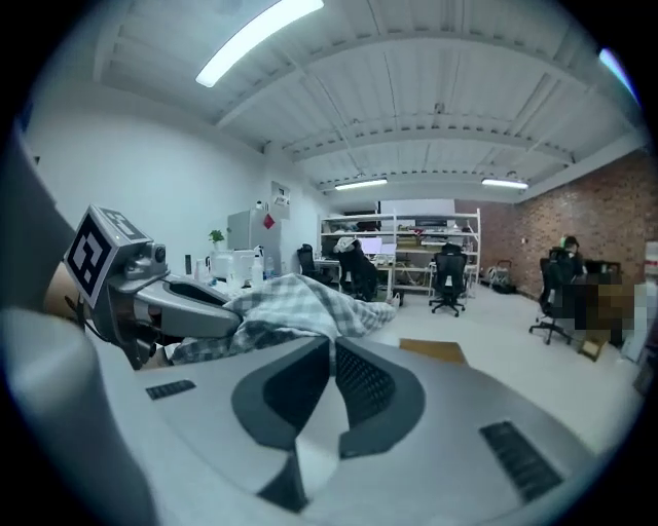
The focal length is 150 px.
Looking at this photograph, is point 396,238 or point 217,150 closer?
point 217,150

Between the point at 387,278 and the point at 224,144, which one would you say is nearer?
the point at 224,144

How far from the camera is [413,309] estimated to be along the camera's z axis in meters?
2.391

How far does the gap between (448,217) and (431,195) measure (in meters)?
0.797

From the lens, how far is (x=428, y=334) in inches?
64.68

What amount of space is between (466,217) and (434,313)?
231.6cm

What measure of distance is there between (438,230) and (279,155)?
354.3 cm

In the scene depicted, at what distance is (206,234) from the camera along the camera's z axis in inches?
61.65

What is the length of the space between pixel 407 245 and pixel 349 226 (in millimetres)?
1942

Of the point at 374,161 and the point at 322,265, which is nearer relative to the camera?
the point at 374,161

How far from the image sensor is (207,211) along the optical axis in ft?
5.064

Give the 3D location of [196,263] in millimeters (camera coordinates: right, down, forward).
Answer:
(-1090, 9, 1025)

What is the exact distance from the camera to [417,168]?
287.2 cm

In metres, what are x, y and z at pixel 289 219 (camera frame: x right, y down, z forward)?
(-0.760, -0.786, 2.711)

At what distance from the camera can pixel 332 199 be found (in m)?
4.422

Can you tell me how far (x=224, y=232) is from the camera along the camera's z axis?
1792 millimetres

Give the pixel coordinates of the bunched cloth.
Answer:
(299, 302)

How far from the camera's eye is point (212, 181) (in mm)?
1537
